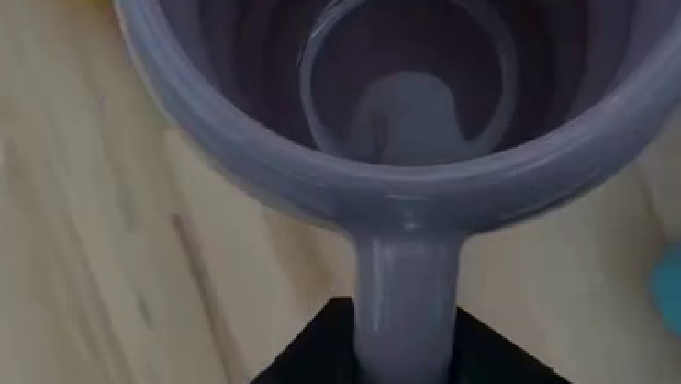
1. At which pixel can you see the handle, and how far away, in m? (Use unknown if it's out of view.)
<399, 348>, 0.084 m
